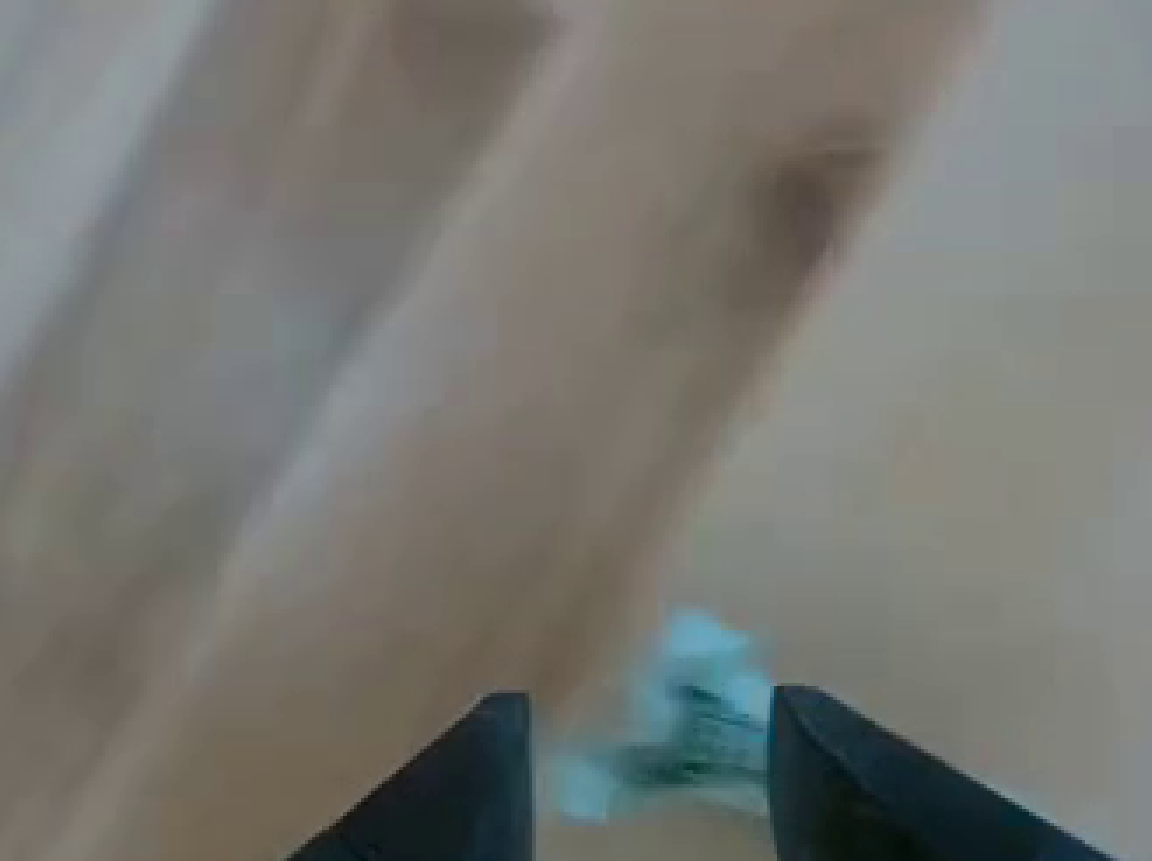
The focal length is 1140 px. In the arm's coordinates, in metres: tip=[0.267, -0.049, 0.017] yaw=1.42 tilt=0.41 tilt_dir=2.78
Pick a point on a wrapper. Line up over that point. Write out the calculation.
Wrapper: at (667, 726)
Where the gripper would land: (623, 713)
Offset right in the image ≈ 0.005 m
Offset up in the image ≈ -0.001 m
Image right, in the arm's axes = (cos(yaw), sin(yaw)) = (cos(1.42), sin(1.42)) = (0.150, 0.989)
Image up, in the arm's axes = (-sin(yaw), cos(yaw)) = (-0.989, 0.150)
Move = offset right × image right + offset up × image up = 0.005 × (0.150, 0.989) + (-0.001) × (-0.989, 0.150) = (0.002, 0.005) m
Target = tip + move = (0.267, -0.049) + (0.002, 0.005) = (0.269, -0.044) m
Length of the move = √(0.002² + 0.005²) = 0.005 m
Lined up to begin with (within 0.02 m)? 0.005 < 0.02, so yes
